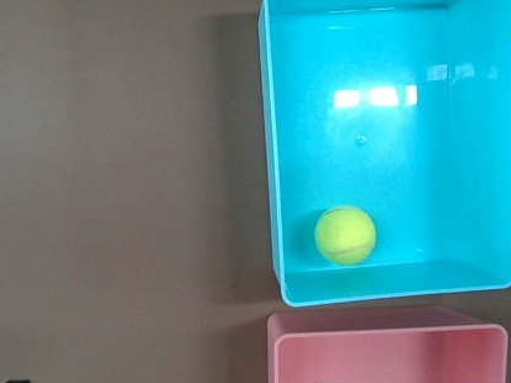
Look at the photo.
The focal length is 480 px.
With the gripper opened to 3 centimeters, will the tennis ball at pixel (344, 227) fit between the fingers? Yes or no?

No.

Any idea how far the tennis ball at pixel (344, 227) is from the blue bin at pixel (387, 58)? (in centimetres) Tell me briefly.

Best guess: 20.8 centimeters.

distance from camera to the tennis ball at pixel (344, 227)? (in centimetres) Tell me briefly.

Somewhere near 51.4 centimeters.

